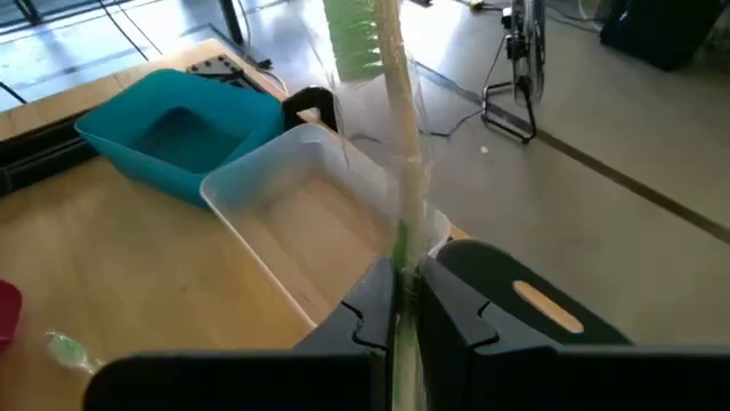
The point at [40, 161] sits 0.407 m from the camera.
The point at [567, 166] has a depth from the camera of 1.605 m.
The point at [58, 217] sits 0.378 m from the camera.
